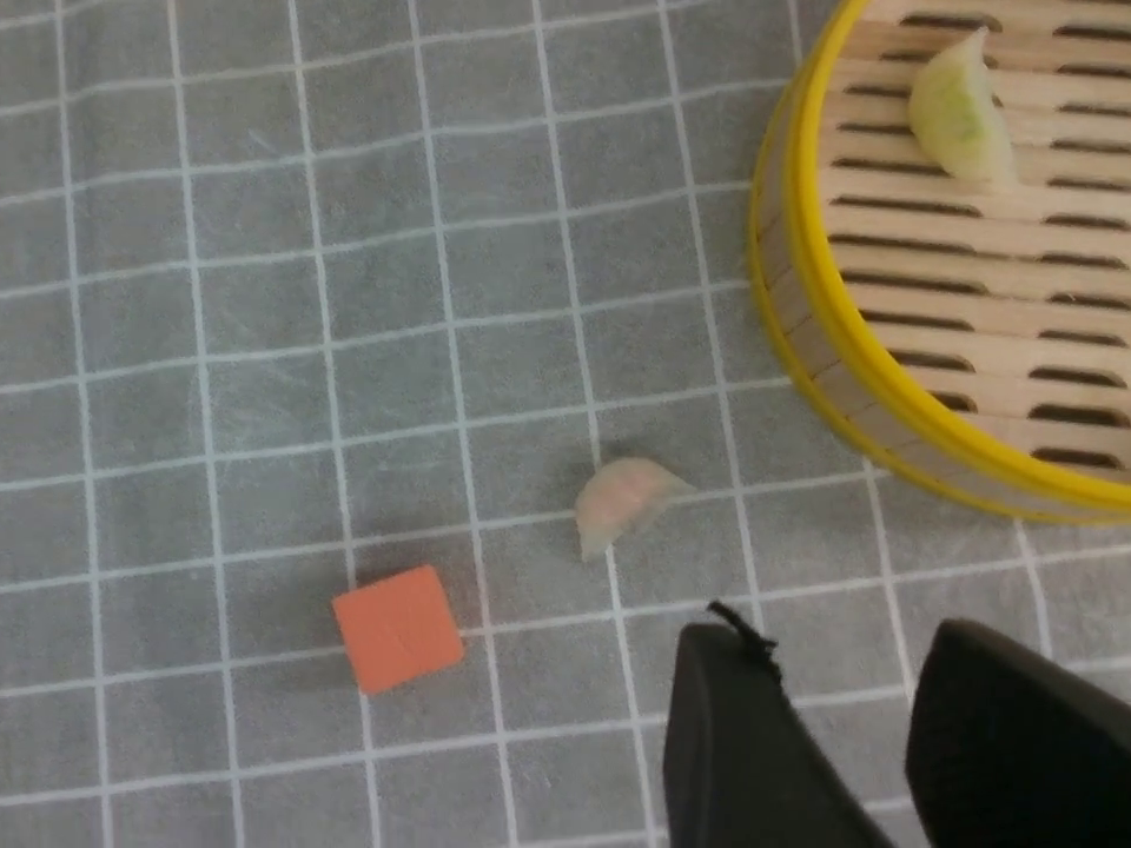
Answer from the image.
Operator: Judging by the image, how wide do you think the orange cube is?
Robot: 3.7 cm
